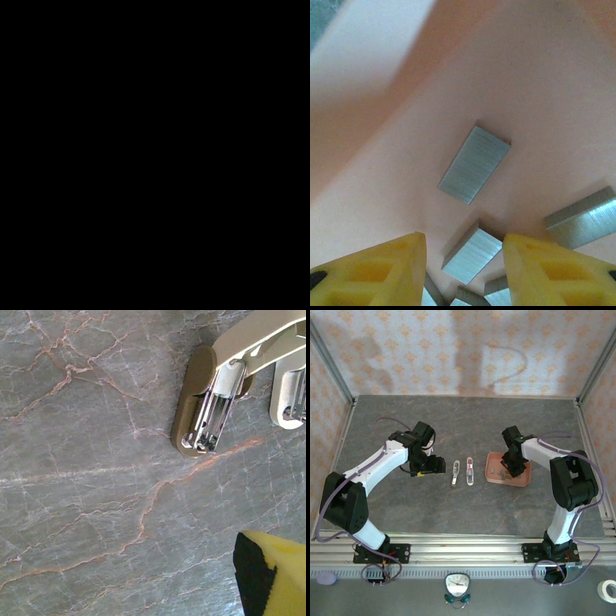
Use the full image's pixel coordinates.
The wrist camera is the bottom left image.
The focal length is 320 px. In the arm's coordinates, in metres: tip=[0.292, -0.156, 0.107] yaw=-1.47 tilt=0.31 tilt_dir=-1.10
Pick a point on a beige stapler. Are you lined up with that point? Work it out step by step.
Beige stapler: at (219, 389)
Going straight down, the gripper lands at: (66, 438)
Offset right in the image: about 0.081 m
Offset up in the image: about 0.027 m
Image right, in the arm's axes = (cos(yaw), sin(yaw)) = (cos(-1.47), sin(-1.47)) = (0.101, -0.995)
Image up, in the arm's axes = (-sin(yaw), cos(yaw)) = (0.995, 0.101)
Move = offset right * image right + offset up * image up = 0.081 * (0.101, -0.995) + 0.027 * (0.995, 0.101) = (0.035, -0.078) m
Goal = tip + move = (0.292, -0.156) + (0.035, -0.078) = (0.327, -0.234) m
Length of the move = sqrt(0.035^2 + (-0.078)^2) = 0.085 m
Lined up (within 0.02 m)? 0.085 >= 0.02, so no
